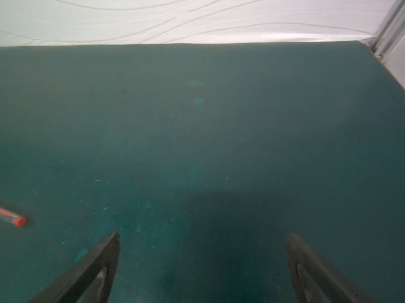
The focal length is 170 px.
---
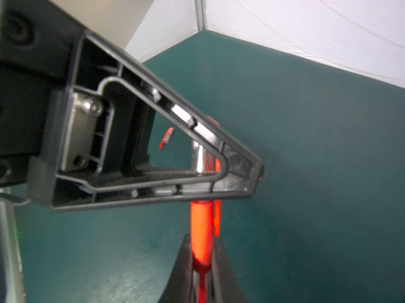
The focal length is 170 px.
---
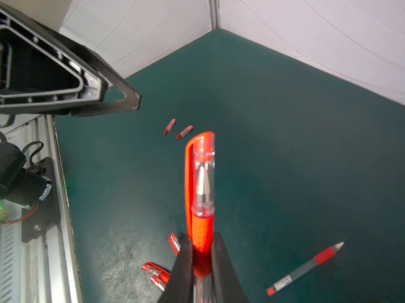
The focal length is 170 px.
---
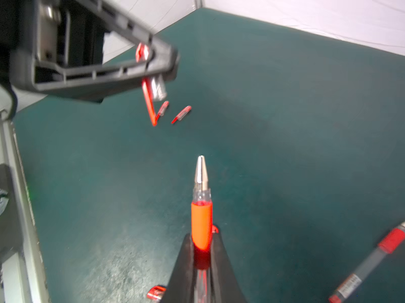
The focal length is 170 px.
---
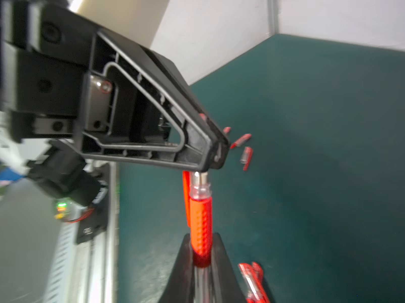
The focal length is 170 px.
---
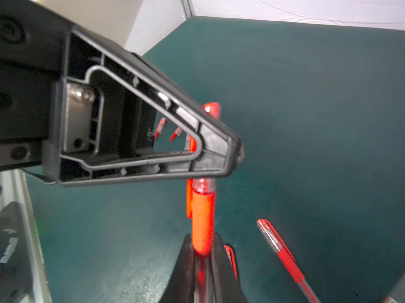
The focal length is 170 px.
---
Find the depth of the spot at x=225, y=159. 7.2 cm
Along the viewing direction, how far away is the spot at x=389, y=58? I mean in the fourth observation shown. 37.9 cm
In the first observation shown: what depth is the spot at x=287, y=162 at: 20.3 cm
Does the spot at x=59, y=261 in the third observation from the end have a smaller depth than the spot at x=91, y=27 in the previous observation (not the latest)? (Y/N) N
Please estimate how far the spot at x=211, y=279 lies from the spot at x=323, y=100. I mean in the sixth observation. 34.0 cm
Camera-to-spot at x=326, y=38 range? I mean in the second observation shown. 42.7 cm
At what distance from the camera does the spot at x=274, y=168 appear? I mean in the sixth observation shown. 25.7 cm
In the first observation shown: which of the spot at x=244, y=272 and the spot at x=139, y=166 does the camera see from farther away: the spot at x=139, y=166
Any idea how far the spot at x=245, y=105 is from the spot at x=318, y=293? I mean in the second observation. 32.4 cm
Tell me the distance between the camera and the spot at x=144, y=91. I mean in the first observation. 28.9 cm
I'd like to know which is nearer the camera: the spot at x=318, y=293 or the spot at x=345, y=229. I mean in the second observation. the spot at x=318, y=293
